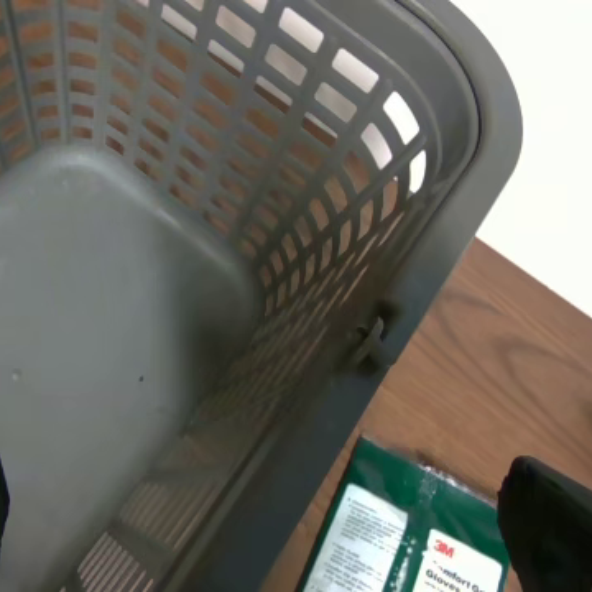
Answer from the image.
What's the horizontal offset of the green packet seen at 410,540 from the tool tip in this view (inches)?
4.6 inches to the right
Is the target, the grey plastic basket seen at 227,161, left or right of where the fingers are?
left
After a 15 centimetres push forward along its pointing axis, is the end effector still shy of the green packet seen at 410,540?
yes
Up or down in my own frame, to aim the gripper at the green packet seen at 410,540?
down
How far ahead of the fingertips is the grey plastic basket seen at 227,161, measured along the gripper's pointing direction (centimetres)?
31.3 centimetres
